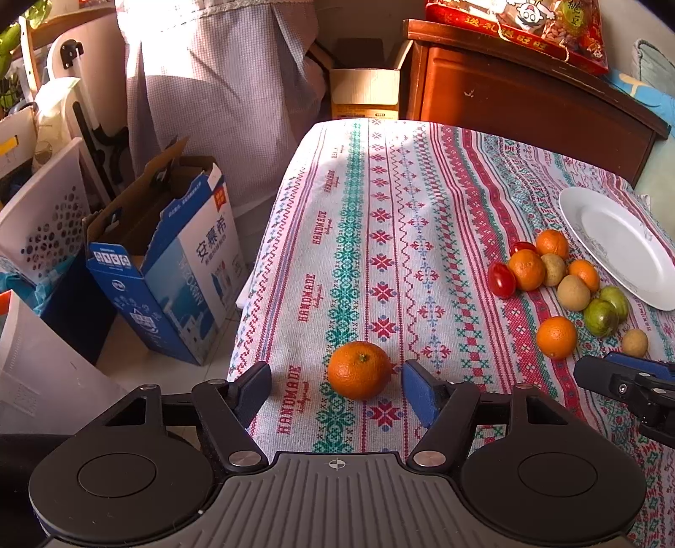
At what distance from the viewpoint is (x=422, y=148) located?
353mm

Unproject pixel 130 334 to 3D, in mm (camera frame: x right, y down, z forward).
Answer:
(-425, 88, 539)

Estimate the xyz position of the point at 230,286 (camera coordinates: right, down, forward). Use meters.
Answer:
(-0.204, -0.009, 0.567)

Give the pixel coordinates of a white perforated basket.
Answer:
(47, 219)

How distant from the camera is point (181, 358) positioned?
0.50 m

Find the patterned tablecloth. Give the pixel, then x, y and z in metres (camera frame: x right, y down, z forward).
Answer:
(380, 219), at (0.035, -0.060, 0.257)

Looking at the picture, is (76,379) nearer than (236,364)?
No

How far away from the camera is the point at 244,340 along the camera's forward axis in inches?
7.11

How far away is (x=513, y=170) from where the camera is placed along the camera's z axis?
0.33 metres

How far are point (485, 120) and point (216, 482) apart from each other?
49.0cm

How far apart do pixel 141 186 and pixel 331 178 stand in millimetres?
294

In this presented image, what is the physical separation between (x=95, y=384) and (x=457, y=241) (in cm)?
39.9

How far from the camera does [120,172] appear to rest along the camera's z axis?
51.9 cm

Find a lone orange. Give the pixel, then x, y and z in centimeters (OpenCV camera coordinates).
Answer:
(360, 370), at (1.0, 3.7, 14.2)

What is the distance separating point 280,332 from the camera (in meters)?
0.18

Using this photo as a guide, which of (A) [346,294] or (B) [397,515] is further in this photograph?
(A) [346,294]

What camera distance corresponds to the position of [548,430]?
61mm

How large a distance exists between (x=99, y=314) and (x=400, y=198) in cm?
59.5

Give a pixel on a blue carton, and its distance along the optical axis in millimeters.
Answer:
[169,270], 382 millimeters

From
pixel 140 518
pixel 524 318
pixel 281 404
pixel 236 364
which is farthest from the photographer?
pixel 524 318

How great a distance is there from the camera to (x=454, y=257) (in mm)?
232
